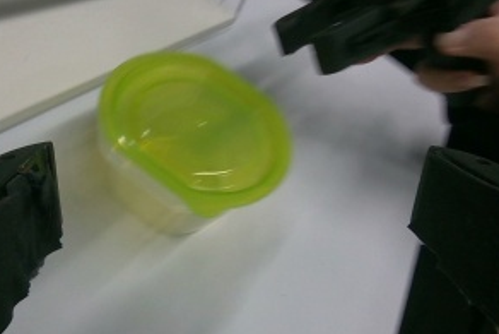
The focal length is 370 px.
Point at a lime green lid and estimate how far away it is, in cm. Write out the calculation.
Position in the image: (187, 120)
Endpoints: (119, 67), (272, 188)
Apparent size = √((272 − 119)² + (188 − 67)²) = 195 px
Physical size ≈ 10.0 cm
Depth = focal length × physical size / apparent size = 370 × 10.0 / 195 = 19.0 cm
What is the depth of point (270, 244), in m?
0.236
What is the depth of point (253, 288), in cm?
21.2
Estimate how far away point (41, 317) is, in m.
0.166
